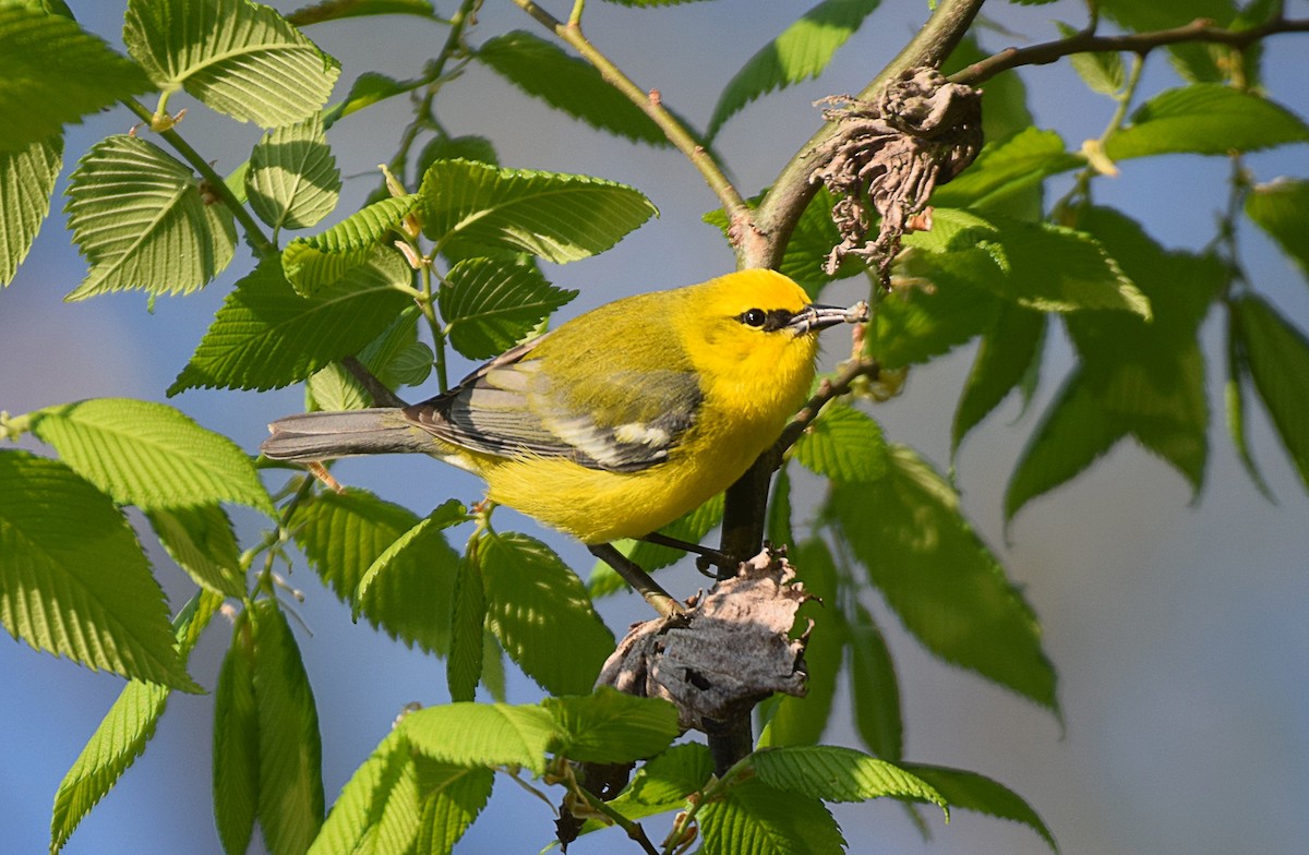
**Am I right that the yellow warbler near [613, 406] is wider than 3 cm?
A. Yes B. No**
A.

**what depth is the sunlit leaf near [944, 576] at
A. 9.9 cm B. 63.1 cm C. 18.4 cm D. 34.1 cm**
D.

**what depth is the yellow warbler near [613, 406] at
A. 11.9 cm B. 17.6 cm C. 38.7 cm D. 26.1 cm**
C.

